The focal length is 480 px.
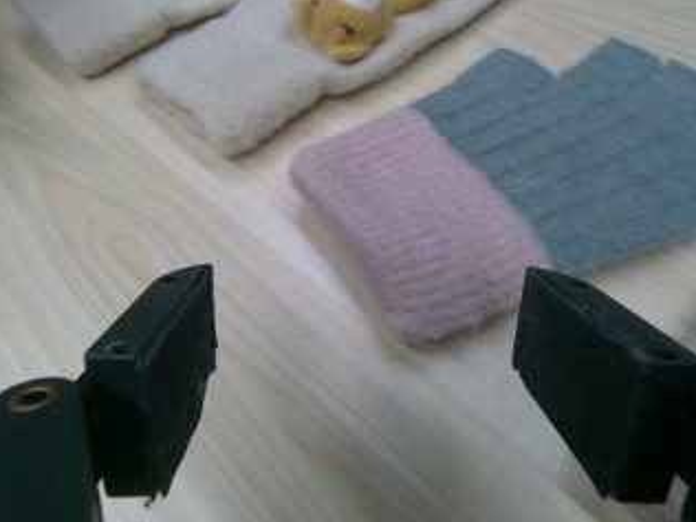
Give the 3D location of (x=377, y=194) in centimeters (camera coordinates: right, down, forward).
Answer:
(0.9, -2.1, 15.4)

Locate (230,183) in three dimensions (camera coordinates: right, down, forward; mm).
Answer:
(-46, -30, 182)

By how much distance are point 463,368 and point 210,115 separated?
131mm

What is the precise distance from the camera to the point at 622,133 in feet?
0.58

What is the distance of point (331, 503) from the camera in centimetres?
12.3

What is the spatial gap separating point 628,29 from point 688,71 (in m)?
0.04

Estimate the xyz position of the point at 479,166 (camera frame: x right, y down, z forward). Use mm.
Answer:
(44, -32, 163)

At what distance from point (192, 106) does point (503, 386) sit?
0.499 ft

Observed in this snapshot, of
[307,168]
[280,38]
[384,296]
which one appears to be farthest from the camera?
[280,38]

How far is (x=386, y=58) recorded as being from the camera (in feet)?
0.69

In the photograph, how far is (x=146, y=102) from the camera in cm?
21.0

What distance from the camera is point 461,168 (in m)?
0.16

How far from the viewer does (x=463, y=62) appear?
215 mm

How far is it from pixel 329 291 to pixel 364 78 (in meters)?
0.10

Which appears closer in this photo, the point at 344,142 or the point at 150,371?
the point at 150,371

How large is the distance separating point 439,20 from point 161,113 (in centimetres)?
13.4

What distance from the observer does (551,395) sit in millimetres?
90

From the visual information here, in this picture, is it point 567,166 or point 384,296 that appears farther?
point 567,166

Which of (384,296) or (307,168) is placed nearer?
(384,296)

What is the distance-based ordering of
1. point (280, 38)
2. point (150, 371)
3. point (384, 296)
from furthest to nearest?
1. point (280, 38)
2. point (384, 296)
3. point (150, 371)

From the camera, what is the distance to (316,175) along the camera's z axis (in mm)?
159

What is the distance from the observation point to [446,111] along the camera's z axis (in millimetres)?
179

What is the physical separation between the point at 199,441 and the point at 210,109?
0.404ft
